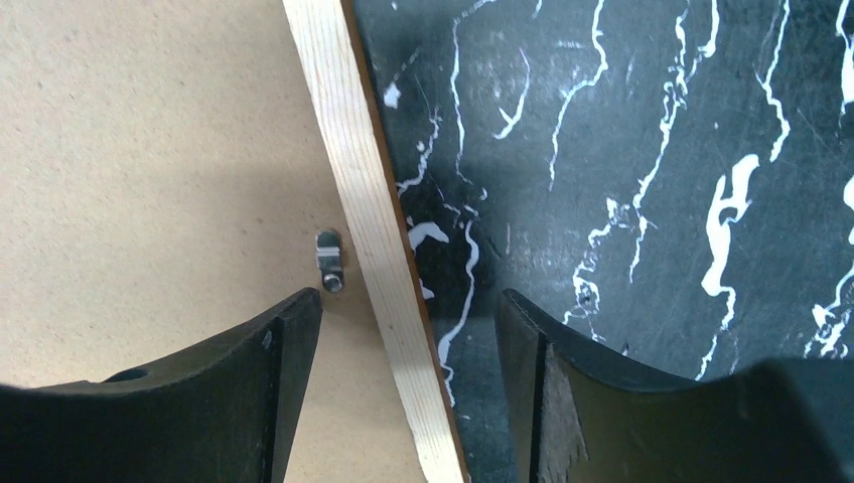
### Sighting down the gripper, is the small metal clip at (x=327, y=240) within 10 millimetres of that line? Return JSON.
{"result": false}

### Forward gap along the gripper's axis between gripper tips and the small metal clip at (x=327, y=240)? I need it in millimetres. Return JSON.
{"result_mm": 14}

